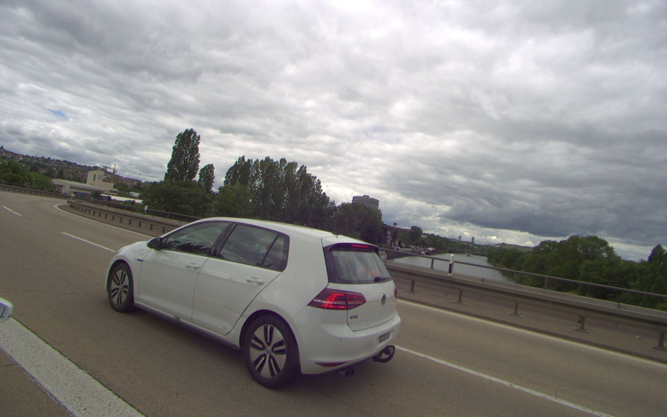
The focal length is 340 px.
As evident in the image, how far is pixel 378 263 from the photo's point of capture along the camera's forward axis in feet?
9.68

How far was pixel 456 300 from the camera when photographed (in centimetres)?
934

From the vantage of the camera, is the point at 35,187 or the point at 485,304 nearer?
the point at 485,304

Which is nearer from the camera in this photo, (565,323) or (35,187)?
(565,323)

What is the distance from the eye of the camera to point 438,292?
34.0 feet

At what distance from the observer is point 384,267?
3400 millimetres

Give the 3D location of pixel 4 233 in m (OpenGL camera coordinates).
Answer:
(-9.00, -0.41, -9.33)

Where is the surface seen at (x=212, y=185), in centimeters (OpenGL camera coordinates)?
(-2781, 700, -7759)

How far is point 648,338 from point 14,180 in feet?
246

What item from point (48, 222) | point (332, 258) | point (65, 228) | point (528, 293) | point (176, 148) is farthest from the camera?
point (176, 148)

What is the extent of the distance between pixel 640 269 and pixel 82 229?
98284 millimetres

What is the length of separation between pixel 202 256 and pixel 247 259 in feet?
1.61

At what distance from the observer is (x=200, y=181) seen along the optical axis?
7667 cm

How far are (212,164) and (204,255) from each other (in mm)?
77990

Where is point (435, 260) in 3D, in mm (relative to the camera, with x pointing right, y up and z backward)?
(3095, -1279, -10582)

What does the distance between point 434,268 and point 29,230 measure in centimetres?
1262

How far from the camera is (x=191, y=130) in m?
64.3

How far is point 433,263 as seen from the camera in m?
10.4

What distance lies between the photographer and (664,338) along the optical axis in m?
6.99

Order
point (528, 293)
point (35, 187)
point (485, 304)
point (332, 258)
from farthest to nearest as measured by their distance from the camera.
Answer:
1. point (35, 187)
2. point (485, 304)
3. point (528, 293)
4. point (332, 258)

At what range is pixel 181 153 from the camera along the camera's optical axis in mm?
63592

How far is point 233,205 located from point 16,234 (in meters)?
62.8

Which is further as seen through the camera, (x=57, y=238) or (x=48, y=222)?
(x=48, y=222)
